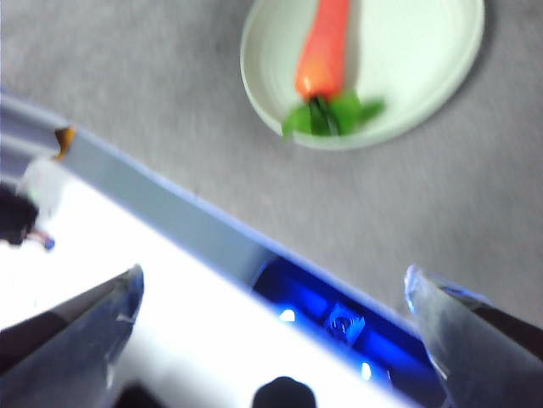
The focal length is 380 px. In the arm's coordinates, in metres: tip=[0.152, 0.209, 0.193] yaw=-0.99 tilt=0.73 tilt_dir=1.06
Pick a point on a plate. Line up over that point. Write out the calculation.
Plate: pixel (411, 50)
Spot straight below the gripper: (365, 293)
Gap right in the image ≈ 0.049 m
Gap up in the image ≈ 0.194 m
Image right, in the arm's axes = (cos(yaw), sin(yaw)) = (cos(-0.99), sin(-0.99)) = (0.549, -0.836)
Image up, in the arm's axes = (-sin(yaw), cos(yaw)) = (0.836, 0.549)
Move = gap right * image right + gap up * image up = 0.049 * (0.549, -0.836) + 0.194 * (0.836, 0.549) = (0.189, 0.066) m
Goal = tip + move = (0.152, 0.209) + (0.189, 0.066) = (0.341, 0.275) m
Length of the move = sqrt(0.189^2 + 0.066^2) = 0.200 m
Lined up before the move (within 0.02 m)? 0.200 >= 0.02, so no
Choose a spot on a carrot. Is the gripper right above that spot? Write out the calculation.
Carrot: pixel (321, 64)
Spot straight below the gripper: (365, 293)
Gap right in the image ≈ -0.017 m
Gap up in the image ≈ 0.174 m
Image right, in the arm's axes = (cos(yaw), sin(yaw)) = (cos(-0.99), sin(-0.99)) = (0.549, -0.836)
Image up, in the arm's axes = (-sin(yaw), cos(yaw)) = (0.836, 0.549)
Move = gap right * image right + gap up * image up = -0.017 * (0.549, -0.836) + 0.174 * (0.836, 0.549) = (0.136, 0.110) m
Goal = tip + move = (0.152, 0.209) + (0.136, 0.110) = (0.288, 0.319) m
Length of the move = sqrt(0.136^2 + 0.110^2) = 0.175 m
Lined up (within 0.02 m)? 0.175 >= 0.02, so no
